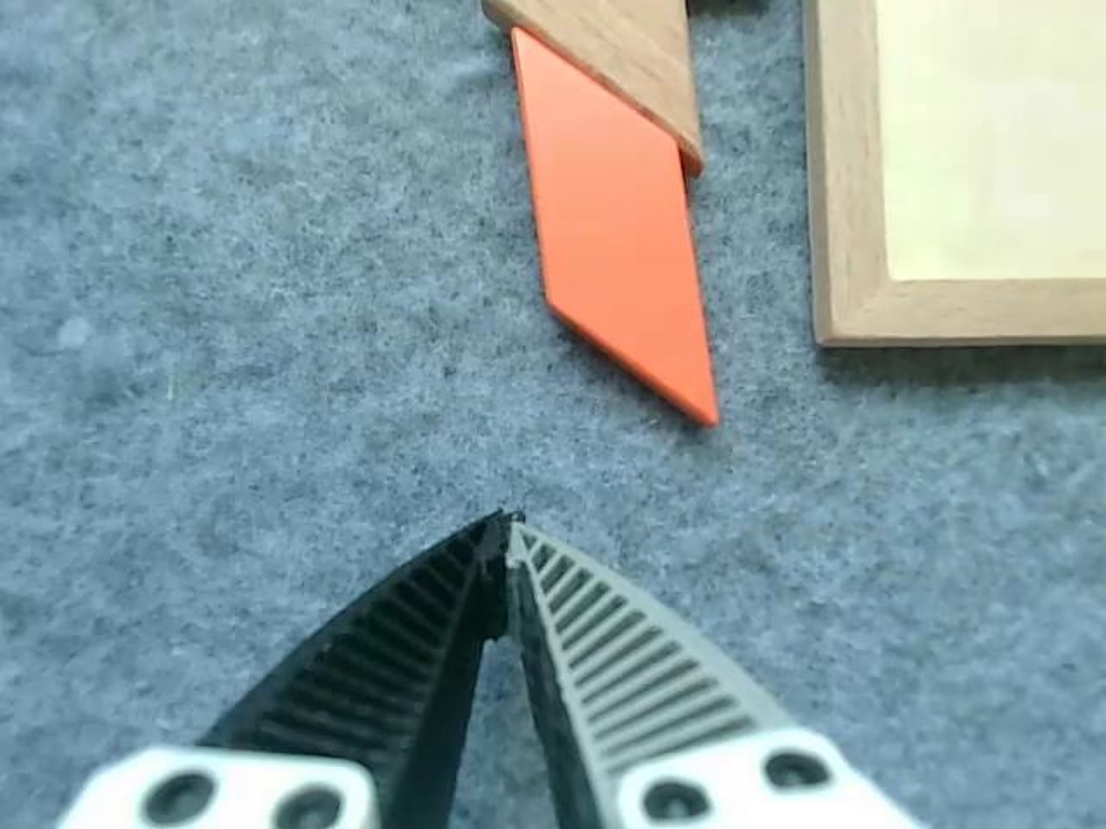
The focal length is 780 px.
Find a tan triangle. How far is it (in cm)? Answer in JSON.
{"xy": [631, 44], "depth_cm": 13.1}
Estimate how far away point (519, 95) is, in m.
0.132
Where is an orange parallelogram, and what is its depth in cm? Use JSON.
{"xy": [619, 272], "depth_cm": 12.8}
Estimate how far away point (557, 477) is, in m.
0.135
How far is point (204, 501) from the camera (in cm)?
13.5
